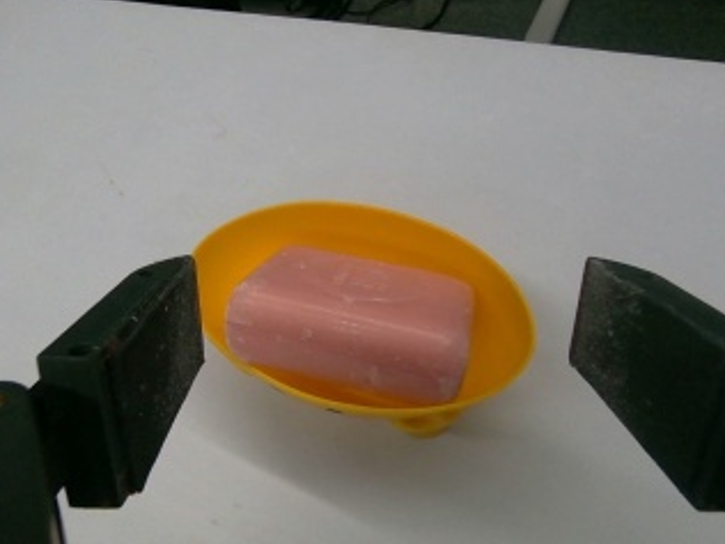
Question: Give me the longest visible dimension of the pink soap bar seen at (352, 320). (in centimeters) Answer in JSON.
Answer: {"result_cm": 7.4}

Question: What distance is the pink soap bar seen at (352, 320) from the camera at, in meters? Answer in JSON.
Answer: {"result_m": 0.150}

